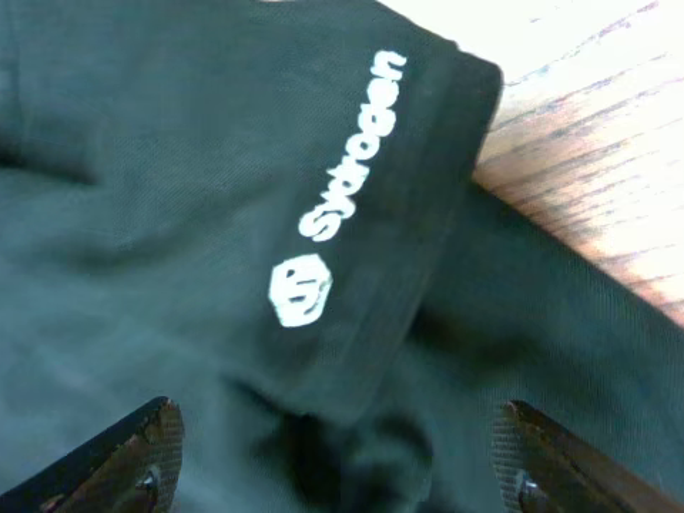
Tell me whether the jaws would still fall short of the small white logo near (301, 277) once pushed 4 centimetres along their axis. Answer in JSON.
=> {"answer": true}
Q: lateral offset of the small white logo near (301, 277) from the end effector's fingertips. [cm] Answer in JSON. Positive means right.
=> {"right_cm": -1.1}
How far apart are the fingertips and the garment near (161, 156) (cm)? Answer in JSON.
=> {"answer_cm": 10.4}
